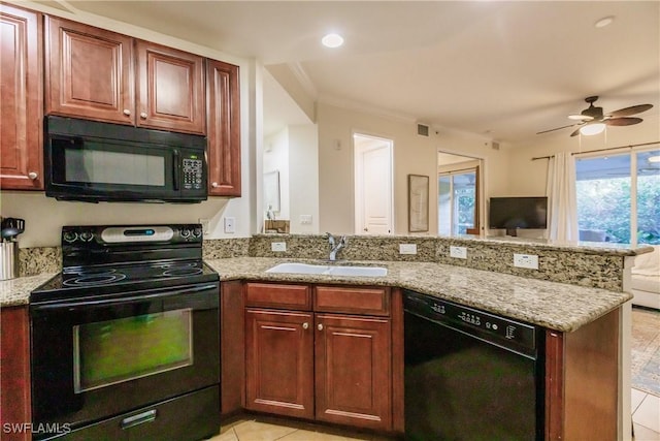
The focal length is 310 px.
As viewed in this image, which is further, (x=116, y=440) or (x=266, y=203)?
(x=266, y=203)

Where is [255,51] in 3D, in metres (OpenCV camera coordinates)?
(-0.54, -1.23, 2.23)

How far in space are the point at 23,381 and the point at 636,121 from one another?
5757mm

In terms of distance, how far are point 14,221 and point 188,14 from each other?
1.49 m

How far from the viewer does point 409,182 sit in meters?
4.60

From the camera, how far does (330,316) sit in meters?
1.65

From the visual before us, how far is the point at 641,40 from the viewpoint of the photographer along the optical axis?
2.56 m

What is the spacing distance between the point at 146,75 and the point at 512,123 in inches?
203

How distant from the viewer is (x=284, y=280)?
66.4 inches

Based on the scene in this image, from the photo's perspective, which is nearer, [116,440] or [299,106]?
[116,440]

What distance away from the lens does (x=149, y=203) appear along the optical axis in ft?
6.66

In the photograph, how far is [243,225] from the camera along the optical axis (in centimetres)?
237

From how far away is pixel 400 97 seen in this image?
3.85m

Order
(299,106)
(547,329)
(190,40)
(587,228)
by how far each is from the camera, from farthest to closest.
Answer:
(587,228) → (299,106) → (190,40) → (547,329)

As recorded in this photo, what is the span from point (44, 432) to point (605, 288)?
2.49 metres

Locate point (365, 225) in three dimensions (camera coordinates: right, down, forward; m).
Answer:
(0.57, 0.08, 4.95)

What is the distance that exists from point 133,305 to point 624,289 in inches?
86.2

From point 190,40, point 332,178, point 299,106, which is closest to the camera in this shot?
point 190,40

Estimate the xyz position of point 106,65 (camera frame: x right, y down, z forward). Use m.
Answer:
(-1.25, -0.87, 1.72)

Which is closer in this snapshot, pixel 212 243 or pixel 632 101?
pixel 212 243

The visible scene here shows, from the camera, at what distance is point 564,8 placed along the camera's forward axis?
2.15m

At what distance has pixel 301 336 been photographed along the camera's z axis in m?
1.69

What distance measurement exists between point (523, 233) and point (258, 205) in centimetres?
584
